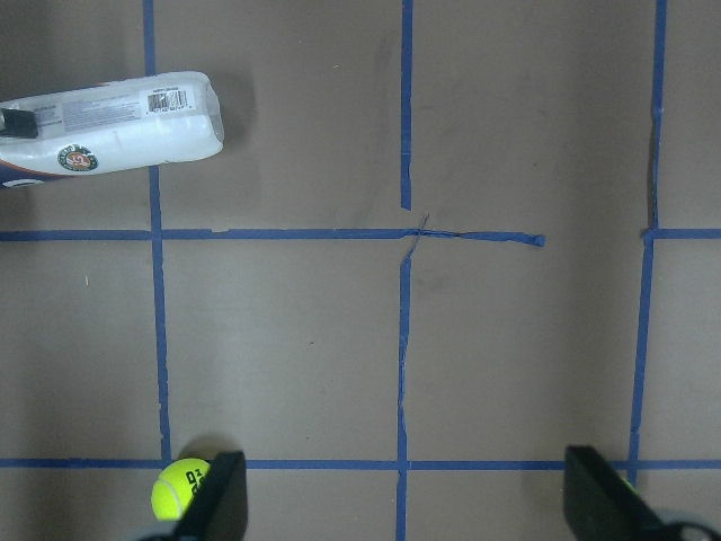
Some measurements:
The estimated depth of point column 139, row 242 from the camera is 51.5 centimeters.
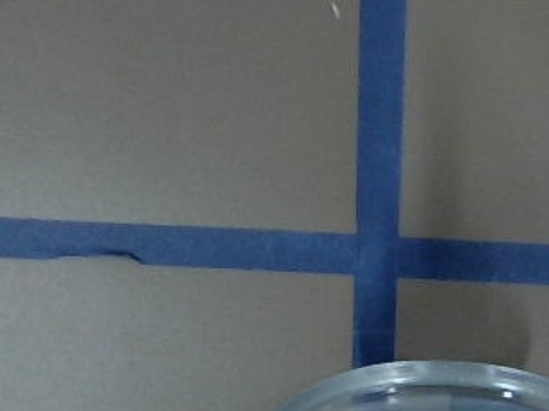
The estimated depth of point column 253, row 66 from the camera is 17.8 centimeters.
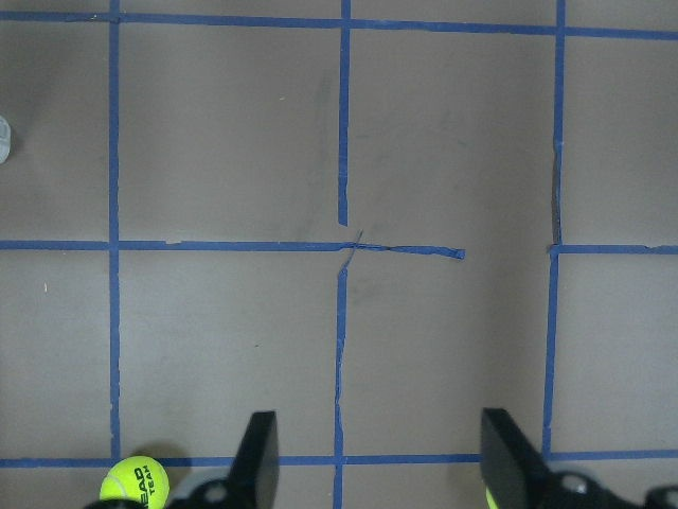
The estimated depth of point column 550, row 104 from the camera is 54.3 centimeters.
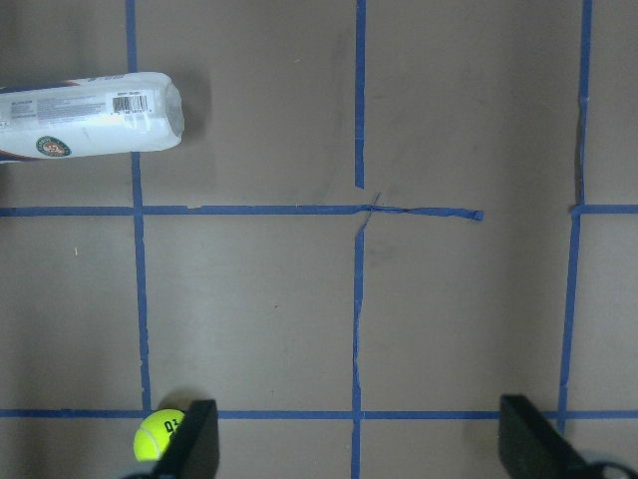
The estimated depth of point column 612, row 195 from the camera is 50.6 centimeters.
